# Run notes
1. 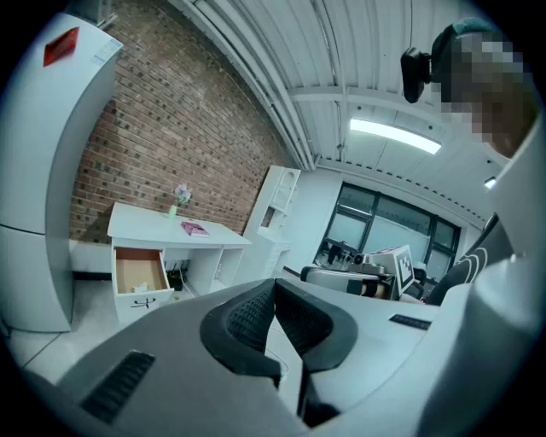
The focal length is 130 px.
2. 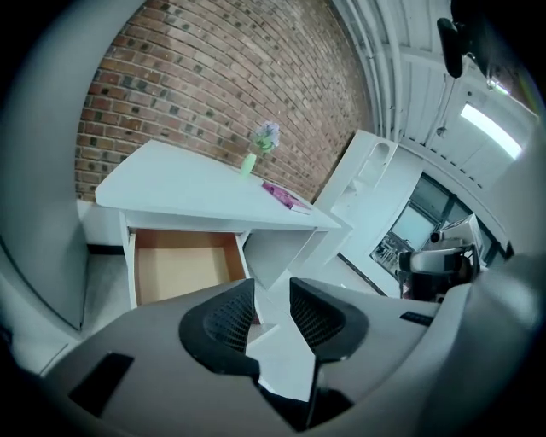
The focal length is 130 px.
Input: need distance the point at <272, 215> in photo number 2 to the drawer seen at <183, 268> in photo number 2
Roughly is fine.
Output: That's roughly 0.3m.
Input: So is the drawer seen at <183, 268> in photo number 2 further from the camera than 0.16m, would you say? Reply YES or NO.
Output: YES.
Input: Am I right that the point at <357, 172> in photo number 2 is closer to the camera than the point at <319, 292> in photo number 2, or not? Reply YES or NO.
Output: NO.
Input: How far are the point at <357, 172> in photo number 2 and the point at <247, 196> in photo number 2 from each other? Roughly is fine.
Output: Roughly 1.6m in a straight line.
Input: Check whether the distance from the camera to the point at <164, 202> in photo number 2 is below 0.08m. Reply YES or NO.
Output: NO.
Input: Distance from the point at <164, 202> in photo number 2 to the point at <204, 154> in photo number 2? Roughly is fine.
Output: Looks like 0.6m.
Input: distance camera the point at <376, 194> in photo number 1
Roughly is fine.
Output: Around 2.8m.
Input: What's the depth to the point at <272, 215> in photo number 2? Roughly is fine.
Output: The depth is 0.4m.
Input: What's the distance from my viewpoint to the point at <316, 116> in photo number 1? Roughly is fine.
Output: 1.9m or so.
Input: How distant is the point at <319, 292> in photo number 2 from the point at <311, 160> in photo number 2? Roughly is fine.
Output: ~1.4m
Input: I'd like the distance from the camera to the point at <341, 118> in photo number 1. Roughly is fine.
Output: Around 1.6m.
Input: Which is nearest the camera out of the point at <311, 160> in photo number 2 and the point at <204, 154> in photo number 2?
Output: The point at <204, 154> in photo number 2 sits closer.
